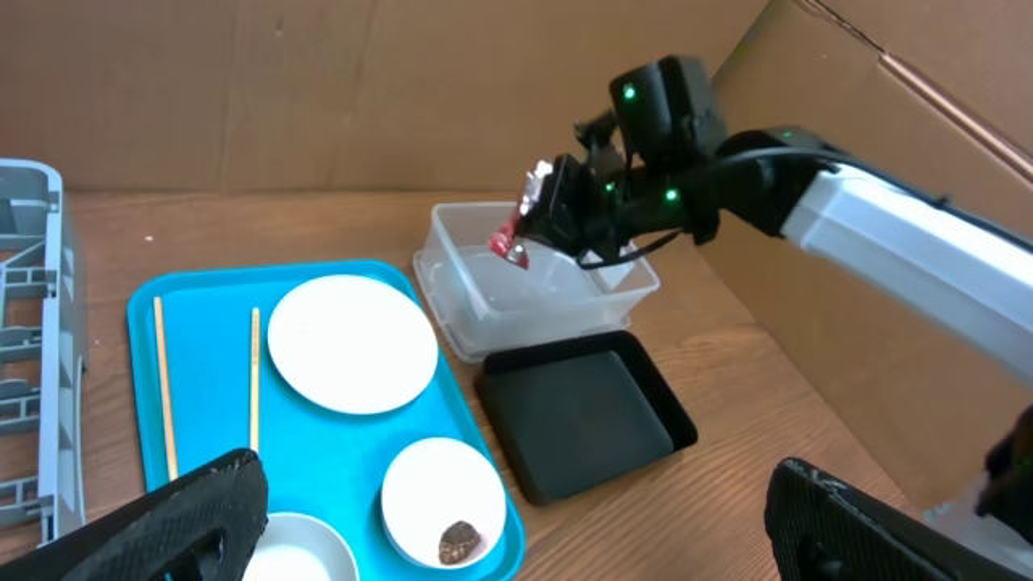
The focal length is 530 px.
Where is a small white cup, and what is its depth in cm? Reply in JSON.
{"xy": [443, 491], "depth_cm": 51.7}
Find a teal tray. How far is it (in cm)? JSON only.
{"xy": [328, 451], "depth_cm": 51.3}
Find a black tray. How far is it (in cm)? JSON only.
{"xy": [583, 409], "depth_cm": 68.8}
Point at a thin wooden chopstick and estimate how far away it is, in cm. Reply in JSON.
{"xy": [158, 313], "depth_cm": 52.5}
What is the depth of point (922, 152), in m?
0.774
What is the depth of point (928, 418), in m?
0.815
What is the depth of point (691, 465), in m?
0.705
